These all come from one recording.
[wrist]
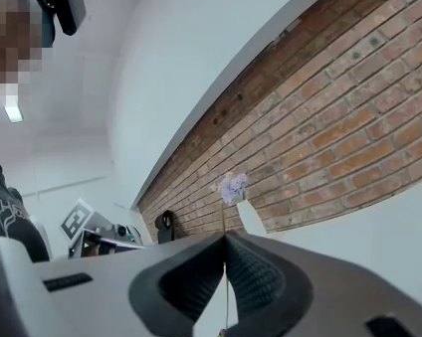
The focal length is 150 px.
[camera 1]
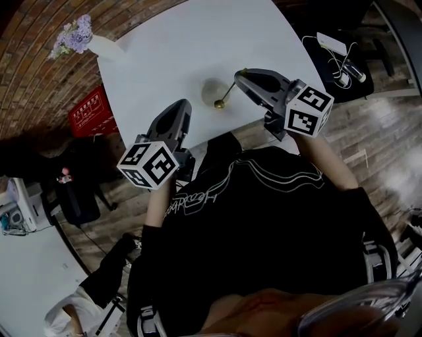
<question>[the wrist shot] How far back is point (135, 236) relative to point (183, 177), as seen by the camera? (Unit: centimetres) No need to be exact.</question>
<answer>~69 cm</answer>
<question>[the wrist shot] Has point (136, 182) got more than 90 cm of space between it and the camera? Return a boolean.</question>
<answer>true</answer>
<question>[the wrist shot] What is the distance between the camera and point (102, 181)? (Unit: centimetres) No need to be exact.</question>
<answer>~249 cm</answer>
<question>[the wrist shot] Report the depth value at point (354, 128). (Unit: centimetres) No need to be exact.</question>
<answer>~35 cm</answer>
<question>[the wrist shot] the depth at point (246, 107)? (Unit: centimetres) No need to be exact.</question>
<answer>~63 cm</answer>
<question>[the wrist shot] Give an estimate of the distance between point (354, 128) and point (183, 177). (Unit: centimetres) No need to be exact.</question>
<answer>~106 cm</answer>
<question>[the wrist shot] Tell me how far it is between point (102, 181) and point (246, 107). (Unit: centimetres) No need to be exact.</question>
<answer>~289 cm</answer>
